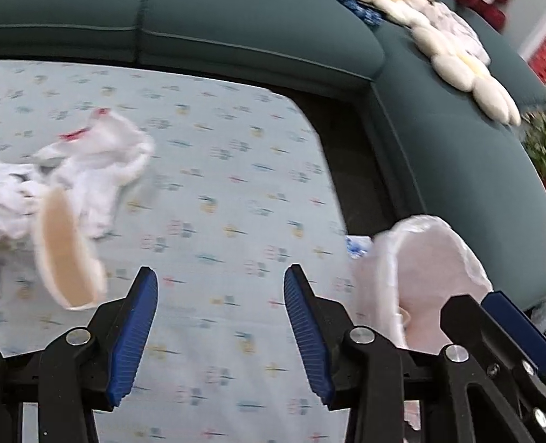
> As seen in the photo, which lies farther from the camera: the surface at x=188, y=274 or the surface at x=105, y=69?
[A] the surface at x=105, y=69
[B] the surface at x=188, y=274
[A]
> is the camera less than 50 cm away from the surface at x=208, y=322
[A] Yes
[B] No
[A]
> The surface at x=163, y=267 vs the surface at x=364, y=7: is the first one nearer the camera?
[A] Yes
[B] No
[A]
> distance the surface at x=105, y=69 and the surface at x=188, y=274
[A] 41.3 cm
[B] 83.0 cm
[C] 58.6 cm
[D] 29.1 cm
[D]
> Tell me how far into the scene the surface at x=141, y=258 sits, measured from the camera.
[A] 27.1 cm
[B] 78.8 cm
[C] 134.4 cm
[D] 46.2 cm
[A]
